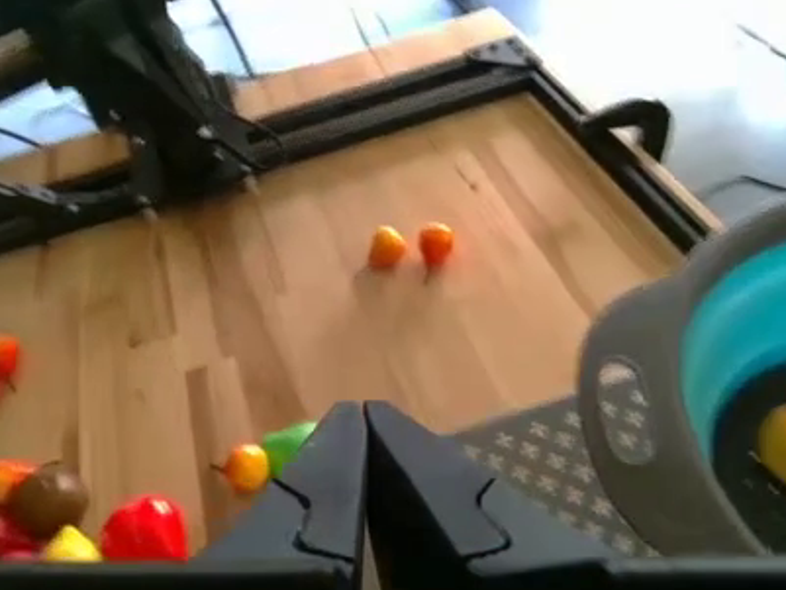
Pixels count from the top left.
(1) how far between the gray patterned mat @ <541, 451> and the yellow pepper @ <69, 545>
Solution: 29.5 cm
